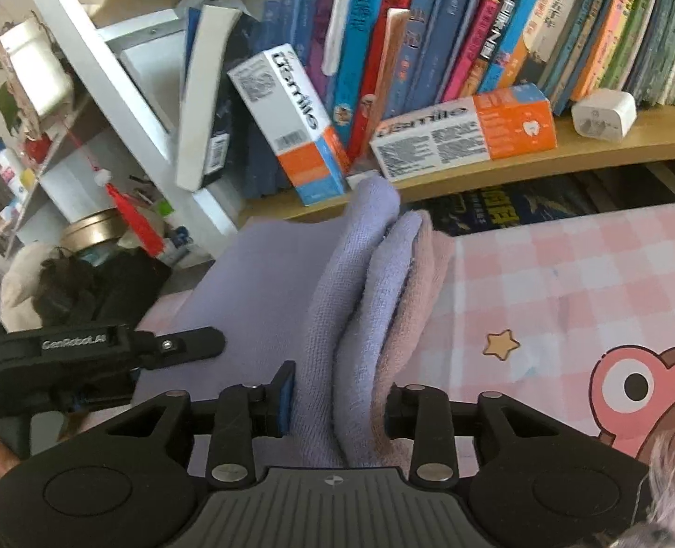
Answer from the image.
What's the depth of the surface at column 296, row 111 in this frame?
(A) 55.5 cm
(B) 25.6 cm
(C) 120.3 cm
B
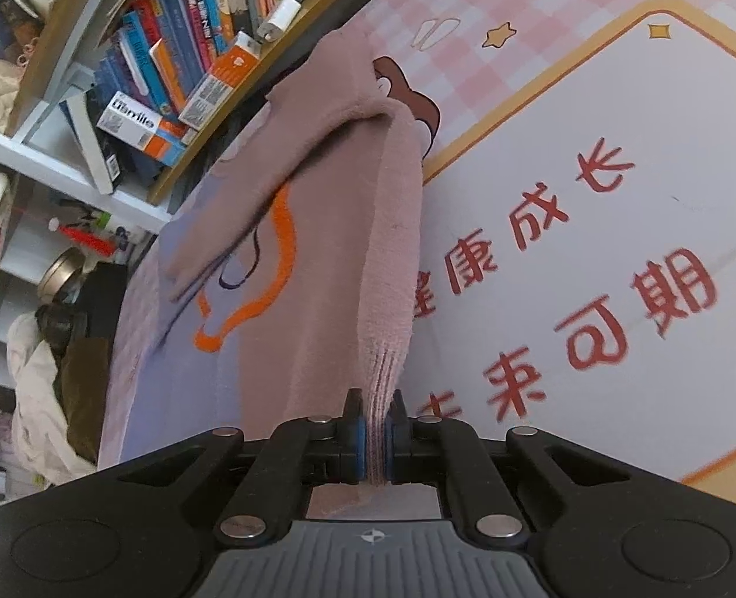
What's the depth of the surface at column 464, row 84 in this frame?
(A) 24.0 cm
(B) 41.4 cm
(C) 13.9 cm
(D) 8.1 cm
A
